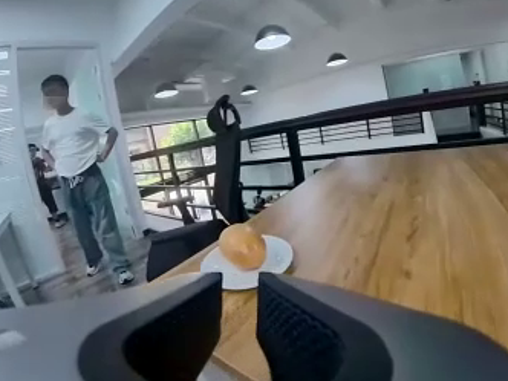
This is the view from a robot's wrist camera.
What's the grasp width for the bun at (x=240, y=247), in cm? About 7.9 cm
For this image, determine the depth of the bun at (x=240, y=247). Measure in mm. About 339 mm
